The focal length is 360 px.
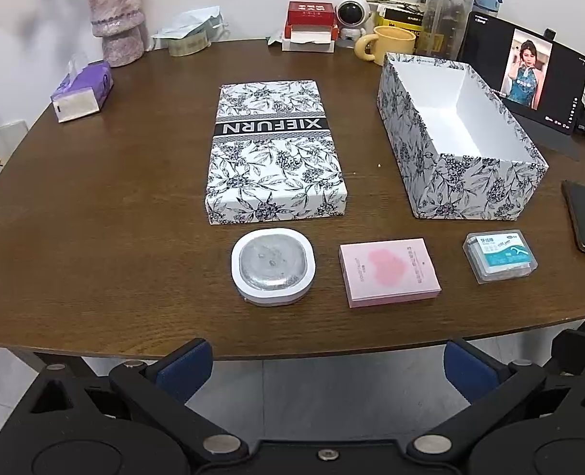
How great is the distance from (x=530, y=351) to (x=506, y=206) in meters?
0.904

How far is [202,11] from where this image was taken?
0.725m

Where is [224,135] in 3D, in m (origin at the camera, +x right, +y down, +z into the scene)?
(-0.091, -0.133, 0.457)

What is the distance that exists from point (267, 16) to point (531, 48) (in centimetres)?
60.7

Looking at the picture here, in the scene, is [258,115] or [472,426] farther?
[258,115]

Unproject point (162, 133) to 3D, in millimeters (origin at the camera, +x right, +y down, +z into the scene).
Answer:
(-208, -166, 533)

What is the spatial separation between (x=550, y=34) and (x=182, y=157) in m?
1.014

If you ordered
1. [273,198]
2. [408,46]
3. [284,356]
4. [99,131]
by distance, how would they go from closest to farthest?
[284,356] → [273,198] → [99,131] → [408,46]

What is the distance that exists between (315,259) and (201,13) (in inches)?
27.61

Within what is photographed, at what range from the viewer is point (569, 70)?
1.704 feet

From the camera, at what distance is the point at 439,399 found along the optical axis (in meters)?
0.943

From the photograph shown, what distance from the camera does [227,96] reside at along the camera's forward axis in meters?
0.525

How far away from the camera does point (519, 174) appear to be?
352 mm

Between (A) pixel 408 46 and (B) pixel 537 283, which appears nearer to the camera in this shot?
(B) pixel 537 283

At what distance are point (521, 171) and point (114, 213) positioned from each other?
0.499 metres

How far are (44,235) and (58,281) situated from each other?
0.091 m

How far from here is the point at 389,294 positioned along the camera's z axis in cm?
33.2

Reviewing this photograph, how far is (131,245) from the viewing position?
15.47 inches

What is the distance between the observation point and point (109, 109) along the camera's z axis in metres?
0.598

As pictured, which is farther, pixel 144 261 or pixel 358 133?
pixel 358 133

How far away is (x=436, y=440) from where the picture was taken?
0.181 ft

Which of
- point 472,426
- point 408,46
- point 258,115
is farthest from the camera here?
point 408,46

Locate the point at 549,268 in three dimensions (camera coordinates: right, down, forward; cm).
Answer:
(32.2, 3.7, 36.9)
